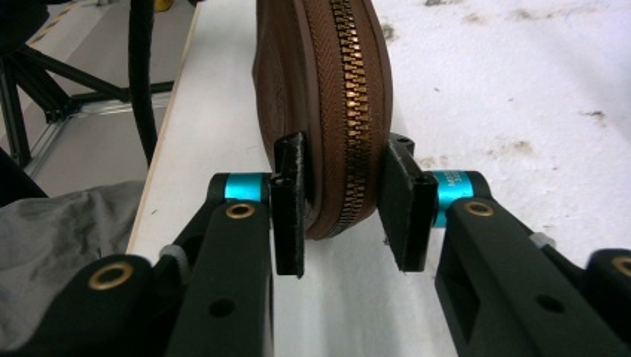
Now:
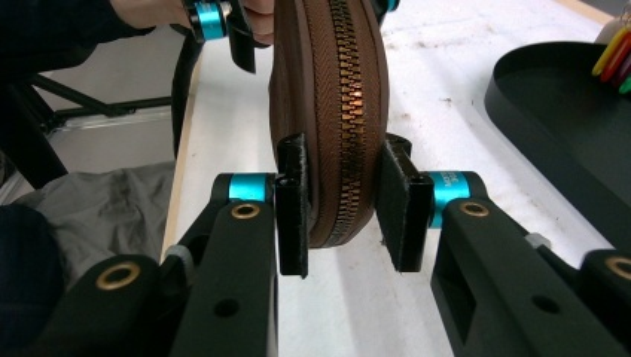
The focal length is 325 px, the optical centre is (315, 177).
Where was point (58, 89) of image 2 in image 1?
[71, 74]
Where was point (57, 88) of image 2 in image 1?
[70, 72]
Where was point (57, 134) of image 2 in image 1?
[72, 121]
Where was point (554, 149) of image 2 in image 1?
out of view
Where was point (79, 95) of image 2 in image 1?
[93, 80]
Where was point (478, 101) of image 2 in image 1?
out of view
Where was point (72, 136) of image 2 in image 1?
[87, 123]
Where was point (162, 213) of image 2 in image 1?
hidden
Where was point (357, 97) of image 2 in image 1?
moved
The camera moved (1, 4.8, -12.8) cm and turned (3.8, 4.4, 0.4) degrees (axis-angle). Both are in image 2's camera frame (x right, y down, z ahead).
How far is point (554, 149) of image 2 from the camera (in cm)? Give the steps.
Same point in image 1: out of view, so can't triangulate
Depth ~ 23.2 cm
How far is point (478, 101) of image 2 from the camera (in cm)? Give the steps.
Same point in image 1: out of view, so can't triangulate
Depth ~ 31.6 cm
